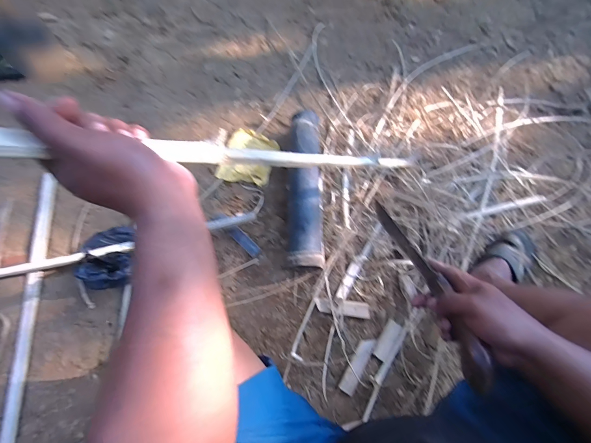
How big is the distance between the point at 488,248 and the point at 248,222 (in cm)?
68.9

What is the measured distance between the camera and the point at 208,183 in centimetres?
87.8

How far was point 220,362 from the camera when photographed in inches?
9.01

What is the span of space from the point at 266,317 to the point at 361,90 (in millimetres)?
847

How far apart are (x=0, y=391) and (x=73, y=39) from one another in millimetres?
1185

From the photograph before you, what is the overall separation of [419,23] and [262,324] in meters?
1.353

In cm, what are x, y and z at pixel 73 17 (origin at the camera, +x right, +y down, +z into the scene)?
(-89.2, -82.0, 115.5)

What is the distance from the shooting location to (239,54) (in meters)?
1.104

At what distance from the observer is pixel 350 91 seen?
3.367ft

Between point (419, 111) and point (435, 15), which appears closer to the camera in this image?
point (419, 111)

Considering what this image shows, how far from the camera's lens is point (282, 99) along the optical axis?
99.7 centimetres

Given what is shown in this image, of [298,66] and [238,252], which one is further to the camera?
[298,66]

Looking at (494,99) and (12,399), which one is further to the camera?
(494,99)

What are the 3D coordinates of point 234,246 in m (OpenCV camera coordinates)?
(-0.172, 0.071, 0.804)

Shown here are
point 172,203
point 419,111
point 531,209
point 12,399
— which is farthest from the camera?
point 419,111

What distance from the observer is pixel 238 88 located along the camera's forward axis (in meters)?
1.032

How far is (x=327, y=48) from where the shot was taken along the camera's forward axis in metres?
1.123

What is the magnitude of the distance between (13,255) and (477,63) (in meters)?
1.705

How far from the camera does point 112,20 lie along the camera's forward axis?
3.769 feet

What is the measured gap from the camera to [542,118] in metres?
1.044

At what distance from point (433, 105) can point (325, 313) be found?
83.5 centimetres

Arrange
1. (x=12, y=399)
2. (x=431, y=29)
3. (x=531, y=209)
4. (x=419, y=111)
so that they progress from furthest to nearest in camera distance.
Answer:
(x=431, y=29) > (x=419, y=111) > (x=531, y=209) > (x=12, y=399)

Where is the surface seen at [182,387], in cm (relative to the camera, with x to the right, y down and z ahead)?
(-8.0, 11.8, 20.3)
